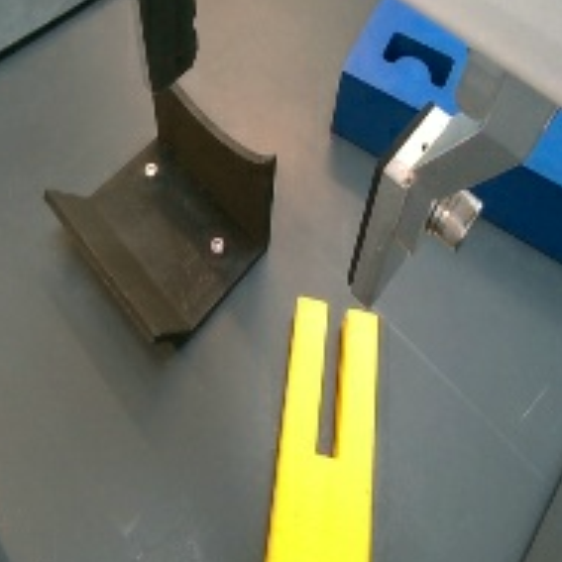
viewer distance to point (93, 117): 15.1in
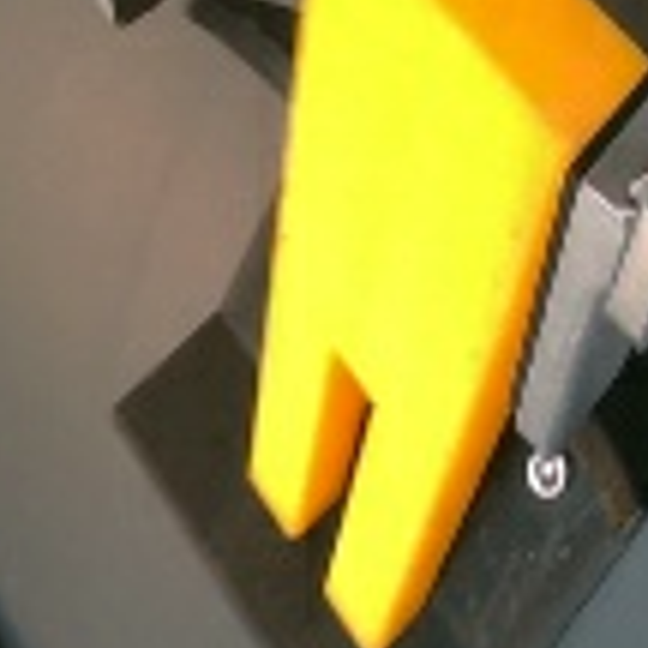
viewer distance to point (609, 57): 5.2in
